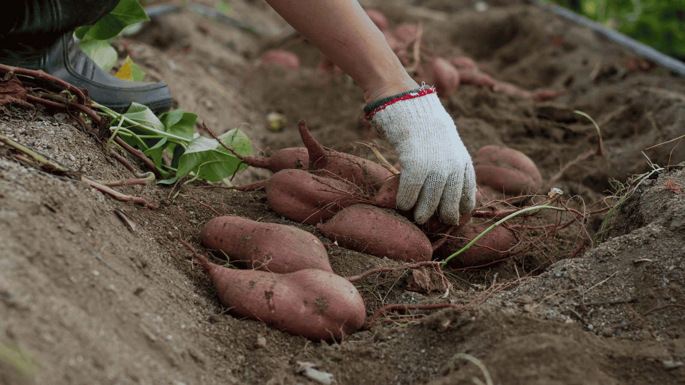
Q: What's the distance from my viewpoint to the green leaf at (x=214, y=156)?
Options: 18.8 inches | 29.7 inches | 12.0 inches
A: 29.7 inches
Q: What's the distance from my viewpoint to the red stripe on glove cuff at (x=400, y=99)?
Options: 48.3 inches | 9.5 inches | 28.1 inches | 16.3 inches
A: 28.1 inches
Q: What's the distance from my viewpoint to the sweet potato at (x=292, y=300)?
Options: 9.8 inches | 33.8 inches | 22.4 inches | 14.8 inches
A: 22.4 inches
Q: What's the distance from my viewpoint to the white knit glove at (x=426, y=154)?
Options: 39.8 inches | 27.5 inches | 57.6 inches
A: 27.5 inches
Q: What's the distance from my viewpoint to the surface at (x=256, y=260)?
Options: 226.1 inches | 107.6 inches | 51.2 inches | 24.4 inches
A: 24.4 inches
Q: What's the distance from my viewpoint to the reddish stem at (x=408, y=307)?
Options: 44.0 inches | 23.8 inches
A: 23.8 inches
